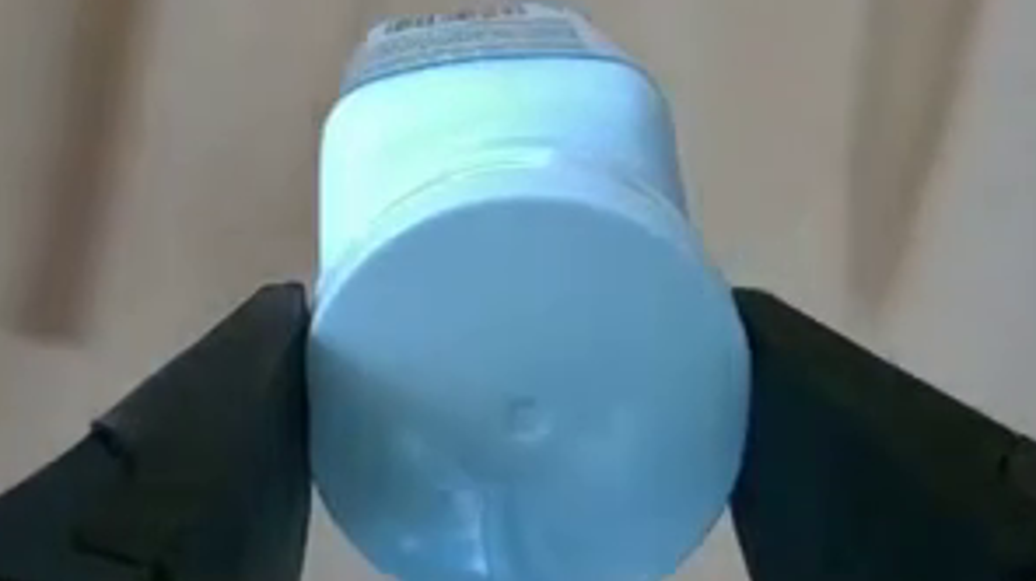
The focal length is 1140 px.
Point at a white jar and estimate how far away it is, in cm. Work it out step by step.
Location: (530, 351)
Edges: (313, 326), (733, 305)
Apparent size = √((733 - 313)² + (326 - 305)²) = 421 px
Real size ≈ 3.5 cm
Distance = focal length × real size / apparent size = 1140 × 3.5 / 421 = 9.5 cm
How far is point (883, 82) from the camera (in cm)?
29.5
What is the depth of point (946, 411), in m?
0.079
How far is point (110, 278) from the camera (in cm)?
28.3
